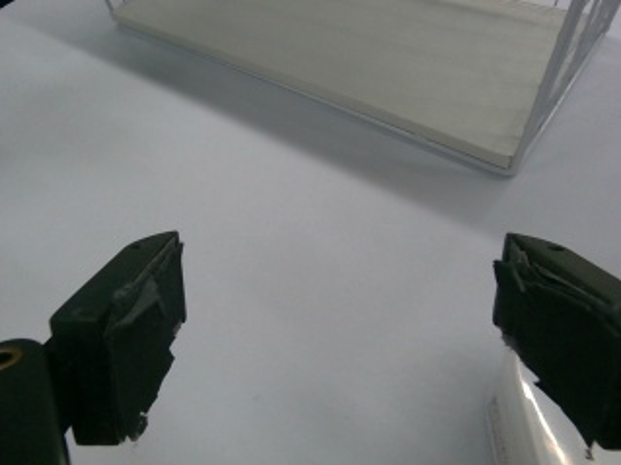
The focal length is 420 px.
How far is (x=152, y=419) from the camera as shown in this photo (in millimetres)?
204

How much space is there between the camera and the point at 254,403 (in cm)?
20.1

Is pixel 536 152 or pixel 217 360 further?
pixel 536 152

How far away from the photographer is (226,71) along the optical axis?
0.347 metres

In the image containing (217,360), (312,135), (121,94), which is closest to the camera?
(217,360)

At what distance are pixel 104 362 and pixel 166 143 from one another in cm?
27.1

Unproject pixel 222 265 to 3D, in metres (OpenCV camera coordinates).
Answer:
(-0.051, 0.019, 0.246)

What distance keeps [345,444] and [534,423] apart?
0.265 ft

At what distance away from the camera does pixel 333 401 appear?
19.6 centimetres

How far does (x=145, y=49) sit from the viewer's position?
38.3 centimetres

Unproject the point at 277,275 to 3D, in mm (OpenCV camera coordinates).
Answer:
(-19, 24, 237)

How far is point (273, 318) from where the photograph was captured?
8.78 inches

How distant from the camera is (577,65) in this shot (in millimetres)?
275

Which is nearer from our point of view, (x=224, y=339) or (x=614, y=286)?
(x=614, y=286)

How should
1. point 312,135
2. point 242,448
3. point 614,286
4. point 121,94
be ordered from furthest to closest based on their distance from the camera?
point 121,94
point 312,135
point 242,448
point 614,286

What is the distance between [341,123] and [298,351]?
0.160 metres

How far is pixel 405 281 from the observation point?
0.224m

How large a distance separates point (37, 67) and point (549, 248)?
1.513ft

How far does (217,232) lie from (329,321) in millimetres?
92

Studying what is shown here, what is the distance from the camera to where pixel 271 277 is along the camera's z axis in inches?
9.33

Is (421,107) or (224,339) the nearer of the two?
(224,339)

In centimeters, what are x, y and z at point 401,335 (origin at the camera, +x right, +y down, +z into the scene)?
(4.5, 5.1, 20.8)

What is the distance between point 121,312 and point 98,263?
21.5 centimetres
